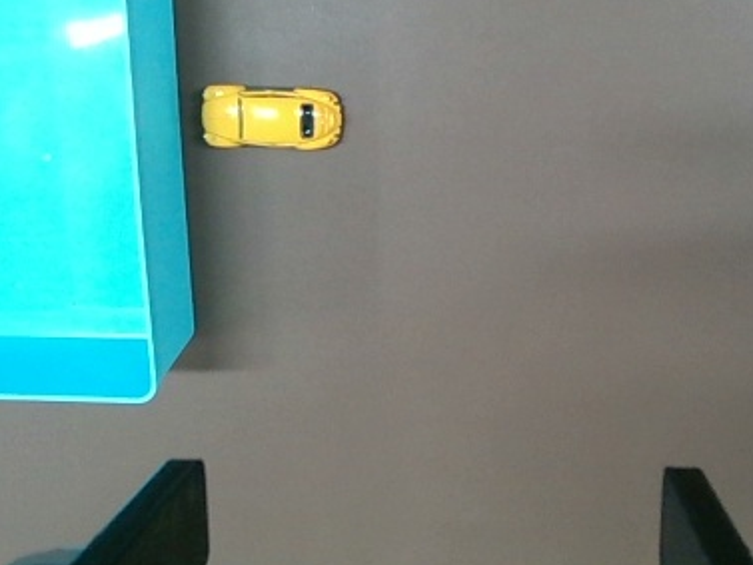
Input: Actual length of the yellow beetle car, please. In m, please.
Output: 0.105
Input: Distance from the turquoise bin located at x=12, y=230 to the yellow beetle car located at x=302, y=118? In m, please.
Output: 0.266
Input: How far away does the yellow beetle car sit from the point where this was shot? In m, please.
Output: 0.577
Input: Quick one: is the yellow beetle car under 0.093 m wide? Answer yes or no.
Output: Yes.
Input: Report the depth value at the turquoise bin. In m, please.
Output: 0.624
